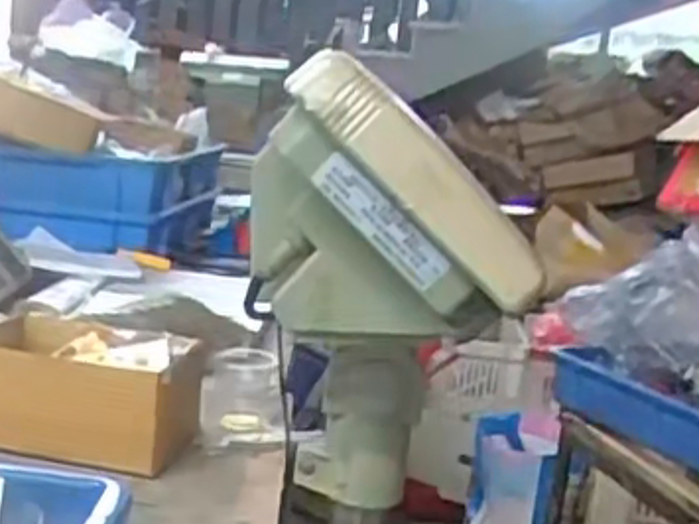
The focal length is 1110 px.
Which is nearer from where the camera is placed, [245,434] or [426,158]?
[426,158]

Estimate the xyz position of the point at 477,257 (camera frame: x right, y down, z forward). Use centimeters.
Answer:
(6.0, -0.2, 53.6)

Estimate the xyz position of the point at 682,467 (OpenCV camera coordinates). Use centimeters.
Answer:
(39.5, 24.7, 136.3)

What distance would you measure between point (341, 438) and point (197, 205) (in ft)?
3.028

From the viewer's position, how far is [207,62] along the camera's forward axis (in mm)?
2504

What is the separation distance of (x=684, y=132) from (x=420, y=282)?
1.484 metres

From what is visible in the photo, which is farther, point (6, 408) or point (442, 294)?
point (6, 408)

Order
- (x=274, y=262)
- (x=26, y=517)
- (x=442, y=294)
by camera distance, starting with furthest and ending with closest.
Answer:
(x=274, y=262), (x=442, y=294), (x=26, y=517)

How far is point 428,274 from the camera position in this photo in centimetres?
53.0

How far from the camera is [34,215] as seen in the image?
1.381 meters

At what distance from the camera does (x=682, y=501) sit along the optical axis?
4.296ft

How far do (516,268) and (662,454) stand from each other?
0.933m

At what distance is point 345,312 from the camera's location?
56.7 cm

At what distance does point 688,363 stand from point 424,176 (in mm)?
1111

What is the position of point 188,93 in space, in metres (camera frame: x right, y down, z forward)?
(-0.371, -0.387, 2.536)

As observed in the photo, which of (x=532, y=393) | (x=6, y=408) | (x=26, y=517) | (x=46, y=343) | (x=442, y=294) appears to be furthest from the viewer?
(x=532, y=393)

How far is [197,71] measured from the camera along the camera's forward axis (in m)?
2.477

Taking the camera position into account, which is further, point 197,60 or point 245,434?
point 197,60

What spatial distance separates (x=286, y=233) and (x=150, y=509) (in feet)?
0.663

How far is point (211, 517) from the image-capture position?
66.8 centimetres

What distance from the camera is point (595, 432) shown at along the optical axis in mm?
1464

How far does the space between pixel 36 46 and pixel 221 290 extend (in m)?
0.922

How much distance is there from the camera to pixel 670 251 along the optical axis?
5.192ft
